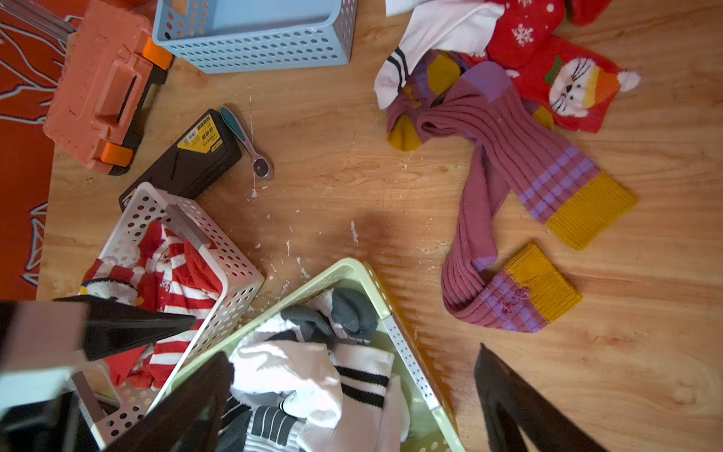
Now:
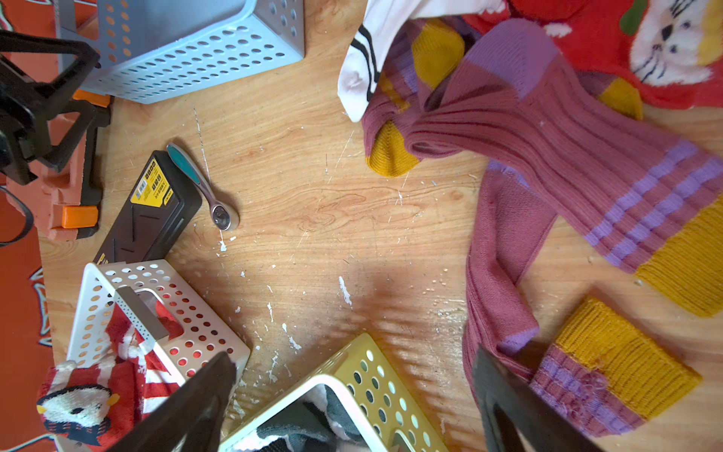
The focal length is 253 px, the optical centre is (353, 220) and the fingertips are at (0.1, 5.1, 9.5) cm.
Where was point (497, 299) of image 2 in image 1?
[476, 232]
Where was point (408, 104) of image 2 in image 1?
[420, 103]
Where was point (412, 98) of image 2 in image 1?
[423, 100]
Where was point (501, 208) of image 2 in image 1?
[486, 171]
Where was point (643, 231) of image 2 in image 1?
[551, 198]
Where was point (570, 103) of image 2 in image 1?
[515, 113]
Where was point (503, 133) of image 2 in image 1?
[478, 120]
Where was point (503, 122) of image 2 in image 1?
[478, 114]
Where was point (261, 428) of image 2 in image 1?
[285, 311]
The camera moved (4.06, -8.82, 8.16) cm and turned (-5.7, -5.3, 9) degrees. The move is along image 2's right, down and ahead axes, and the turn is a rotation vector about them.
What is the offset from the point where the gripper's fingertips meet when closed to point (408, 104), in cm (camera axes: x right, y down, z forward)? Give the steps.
Match in image 1: (420, 103)
Lens distortion: small, but non-square pixels can throw off triangulation
Depth ~ 20.6 cm
Right of the camera ~ 4.5 cm
Down from the camera ~ -8.8 cm
Offset = (right, down, depth) - fingertips = (4.5, -8.8, 20.6) - (0.1, 5.1, 9.5) = (4.4, -13.9, 11.1) cm
Would the fingertips close on that exact spot? no
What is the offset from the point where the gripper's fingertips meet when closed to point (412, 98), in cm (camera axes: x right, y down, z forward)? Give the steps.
Match in image 1: (423, 100)
Lens distortion: small, but non-square pixels can throw off triangulation
Depth ~ 20.6 cm
Right of the camera ~ 4.8 cm
Down from the camera ~ -9.2 cm
Offset = (right, down, depth) - fingertips = (4.8, -9.2, 20.6) - (0.1, 5.1, 9.5) = (4.7, -14.3, 11.1) cm
Would the fingertips close on that exact spot? no
